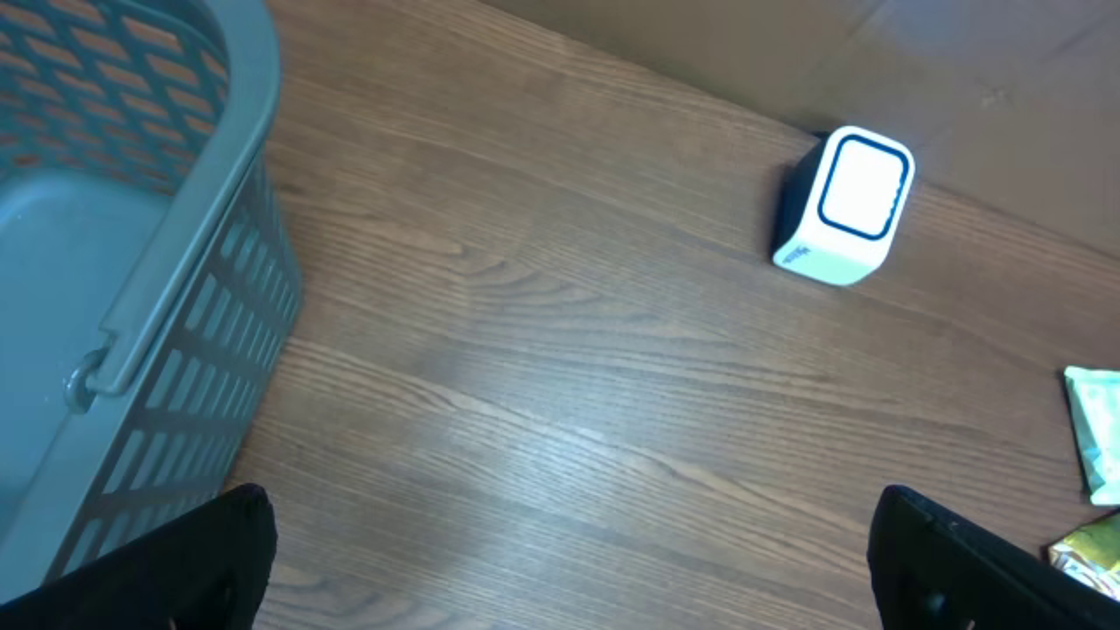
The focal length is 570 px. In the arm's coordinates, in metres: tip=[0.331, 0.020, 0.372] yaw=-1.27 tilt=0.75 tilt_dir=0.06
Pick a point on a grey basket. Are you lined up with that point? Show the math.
Grey basket: at (149, 272)
Where the gripper would land if it went straight down: (457, 480)
Error right in the image ≈ -0.121 m
Error up in the image ≈ 0.072 m
Image right, in the arm's axes = (cos(yaw), sin(yaw)) = (cos(-1.27), sin(-1.27)) = (0.296, -0.955)
Image up, in the arm's axes = (-sin(yaw), cos(yaw)) = (0.955, 0.296)
Move = error right × image right + error up × image up = -0.121 × (0.296, -0.955) + 0.072 × (0.955, 0.296) = (0.033, 0.137) m
New position = tip + move = (0.331, 0.020) + (0.033, 0.137) = (0.364, 0.157) m
Length of the move = √(0.033² + 0.137²) = 0.141 m
Lined up (within 0.02 m)? 0.141 ≥ 0.02, so no
